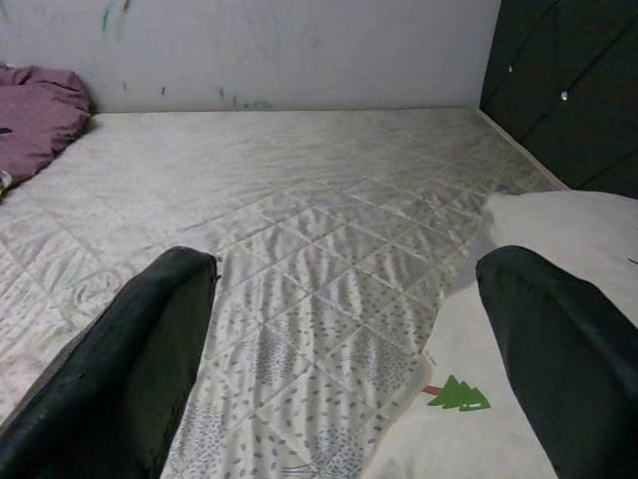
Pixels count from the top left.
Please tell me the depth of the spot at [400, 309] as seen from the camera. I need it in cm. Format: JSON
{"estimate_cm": 59.3}

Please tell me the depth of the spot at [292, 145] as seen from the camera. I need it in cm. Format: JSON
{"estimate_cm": 106.3}

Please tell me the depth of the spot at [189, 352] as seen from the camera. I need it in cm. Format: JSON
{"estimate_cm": 8.5}

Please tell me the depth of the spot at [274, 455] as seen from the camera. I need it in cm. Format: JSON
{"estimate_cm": 42.2}

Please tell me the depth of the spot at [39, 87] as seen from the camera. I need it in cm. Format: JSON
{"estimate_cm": 115.9}

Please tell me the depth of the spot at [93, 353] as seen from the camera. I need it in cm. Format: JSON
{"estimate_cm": 5.9}

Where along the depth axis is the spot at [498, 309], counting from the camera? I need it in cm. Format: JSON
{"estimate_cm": 9.6}

